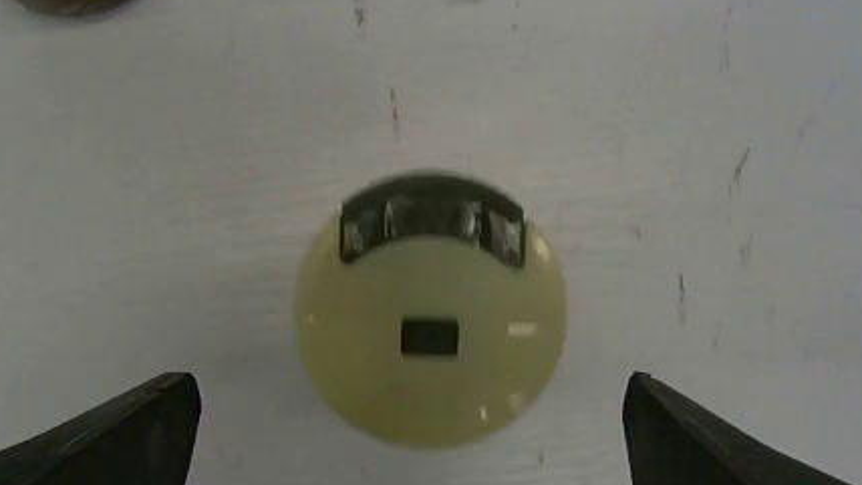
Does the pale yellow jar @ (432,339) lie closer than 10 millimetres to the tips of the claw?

no

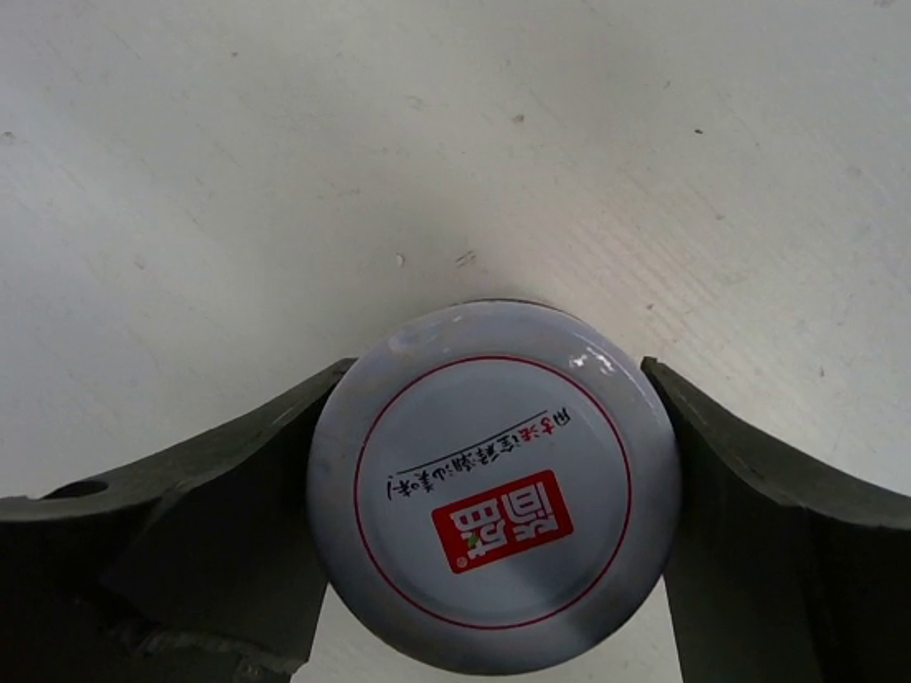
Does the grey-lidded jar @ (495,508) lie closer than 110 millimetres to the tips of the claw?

yes

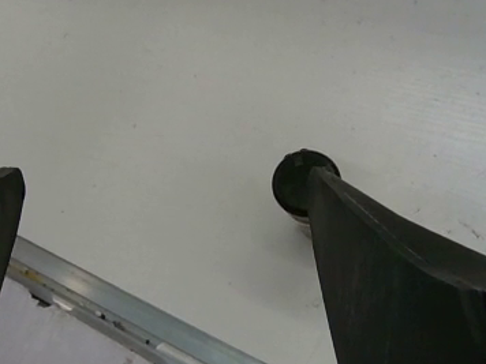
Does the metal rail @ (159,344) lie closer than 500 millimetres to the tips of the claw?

yes

